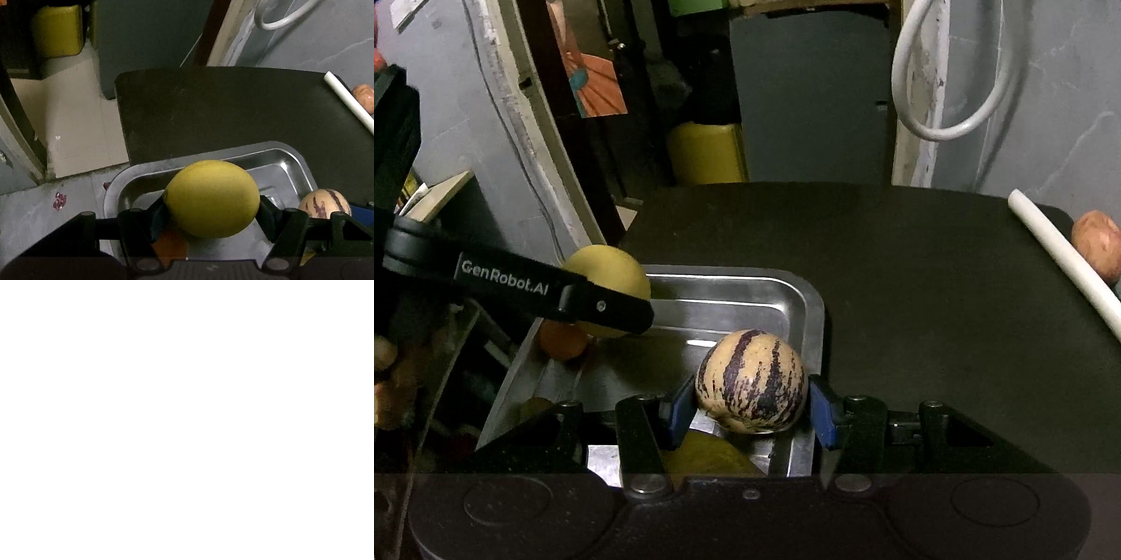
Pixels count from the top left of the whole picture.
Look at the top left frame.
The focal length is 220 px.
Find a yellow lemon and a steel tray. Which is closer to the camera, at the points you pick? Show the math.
Yellow lemon: at (212, 198), depth: about 12.5 cm
Steel tray: at (301, 167), depth: about 22.7 cm
Depths: 12.5 < 22.7
Closer: yellow lemon
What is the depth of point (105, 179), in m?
0.875
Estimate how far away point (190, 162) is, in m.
0.187
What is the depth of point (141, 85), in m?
0.233
